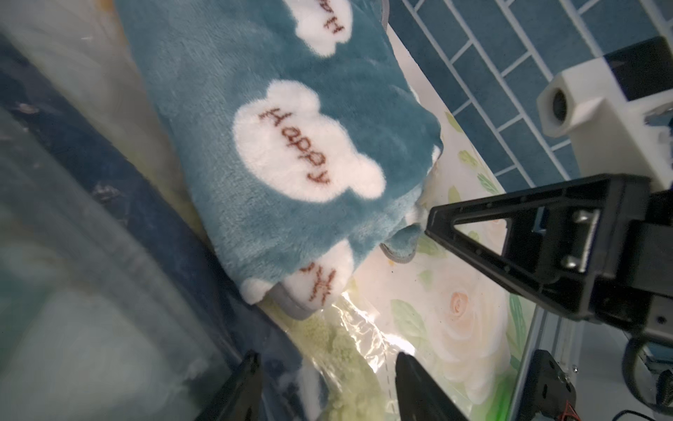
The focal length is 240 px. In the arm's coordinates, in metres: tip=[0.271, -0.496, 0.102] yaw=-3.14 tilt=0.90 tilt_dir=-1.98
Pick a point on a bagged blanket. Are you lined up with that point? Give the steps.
Bagged blanket: pixel (307, 142)
Going straight down, the gripper lands at: (293, 344)
Gap right in the picture ≈ -0.014 m, ignoring height (the point only appears right of the landing spot because of the viewpoint)
Gap up in the picture ≈ 0.092 m
Picture right, in the arm's axes = (cos(yaw), sin(yaw)) = (cos(-3.14), sin(-3.14)) = (-1.000, -0.002)
Picture up, in the arm's axes = (-sin(yaw), cos(yaw)) = (0.002, -1.000)
Move = gap right × picture right + gap up × picture up = -0.014 × (-1.000, -0.002) + 0.092 × (0.002, -1.000) = (0.014, -0.092) m
Target = tip + move = (0.271, -0.496) + (0.014, -0.092) = (0.285, -0.588) m
Distance to move = √(0.014² + (-0.092)²) = 0.093 m
Lined up (within 0.02 m)? 0.093 ≥ 0.02, so no
